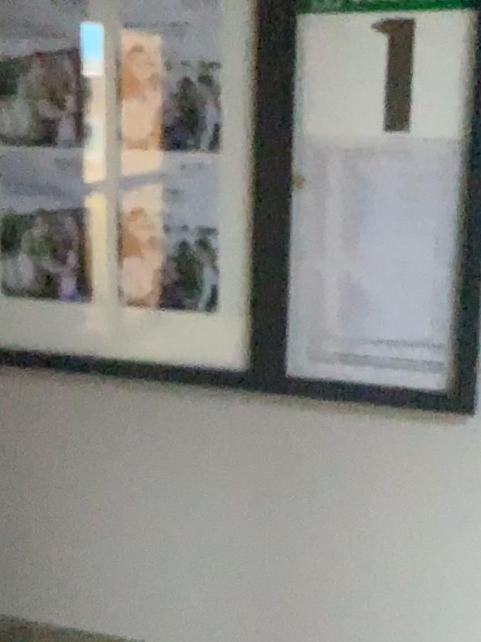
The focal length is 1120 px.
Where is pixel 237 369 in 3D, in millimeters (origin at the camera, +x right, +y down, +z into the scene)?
(-10, 129, 3025)

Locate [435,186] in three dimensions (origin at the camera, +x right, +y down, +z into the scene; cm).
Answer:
(48, -33, 279)

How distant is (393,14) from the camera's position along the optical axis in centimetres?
274

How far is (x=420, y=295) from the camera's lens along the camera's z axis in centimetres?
285

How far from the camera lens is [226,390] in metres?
3.07

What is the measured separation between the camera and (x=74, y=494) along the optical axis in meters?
3.29

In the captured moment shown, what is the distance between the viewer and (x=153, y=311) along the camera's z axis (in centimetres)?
309

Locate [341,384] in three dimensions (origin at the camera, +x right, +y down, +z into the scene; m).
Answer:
(0.26, 0.17, 2.94)

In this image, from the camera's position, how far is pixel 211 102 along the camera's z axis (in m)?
2.93

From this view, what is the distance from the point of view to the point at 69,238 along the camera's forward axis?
3125 millimetres

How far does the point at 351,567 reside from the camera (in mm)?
3055

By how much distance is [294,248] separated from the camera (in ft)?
9.54
